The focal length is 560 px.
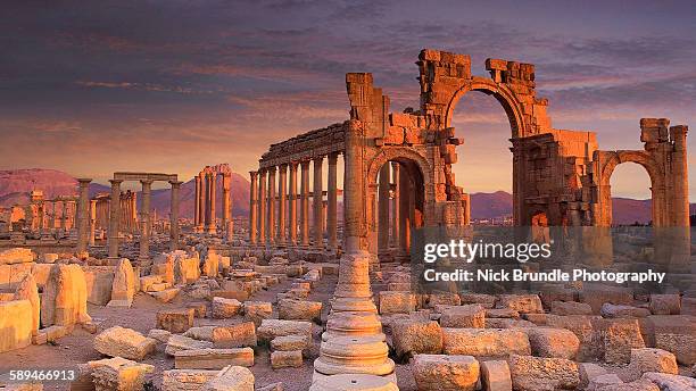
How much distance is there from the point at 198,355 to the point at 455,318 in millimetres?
5014

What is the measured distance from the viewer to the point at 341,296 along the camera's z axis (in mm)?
9711

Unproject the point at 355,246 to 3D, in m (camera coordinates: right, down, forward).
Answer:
(0.31, 2.14, 23.77)

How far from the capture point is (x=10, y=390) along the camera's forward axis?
659 centimetres

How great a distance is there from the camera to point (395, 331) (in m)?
10.0

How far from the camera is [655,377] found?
7242 millimetres

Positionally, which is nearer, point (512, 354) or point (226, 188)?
point (512, 354)

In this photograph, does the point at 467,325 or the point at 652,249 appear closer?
the point at 467,325

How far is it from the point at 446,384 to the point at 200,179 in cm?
4656

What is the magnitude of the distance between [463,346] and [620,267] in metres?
13.7

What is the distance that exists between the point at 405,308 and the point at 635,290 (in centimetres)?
917

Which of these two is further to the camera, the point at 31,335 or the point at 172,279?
the point at 172,279

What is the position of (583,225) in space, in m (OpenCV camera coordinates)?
(9.81, 1.25, 23.42)

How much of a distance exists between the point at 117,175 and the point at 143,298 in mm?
16654

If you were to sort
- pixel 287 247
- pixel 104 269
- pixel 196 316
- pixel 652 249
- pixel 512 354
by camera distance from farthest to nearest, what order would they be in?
pixel 287 247
pixel 652 249
pixel 104 269
pixel 196 316
pixel 512 354

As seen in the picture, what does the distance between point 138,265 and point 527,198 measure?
17895 mm

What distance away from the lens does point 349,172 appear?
24.0 m

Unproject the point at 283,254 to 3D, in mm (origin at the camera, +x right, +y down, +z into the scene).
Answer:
(-3247, 2960, 28469)

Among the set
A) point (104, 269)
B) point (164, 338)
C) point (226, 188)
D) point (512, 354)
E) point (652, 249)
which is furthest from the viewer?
point (226, 188)

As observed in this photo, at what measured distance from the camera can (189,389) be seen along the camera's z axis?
740 cm

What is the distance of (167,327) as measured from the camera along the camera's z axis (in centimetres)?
1137

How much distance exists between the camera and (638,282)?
19609 millimetres

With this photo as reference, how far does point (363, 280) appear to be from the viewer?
33.1 ft
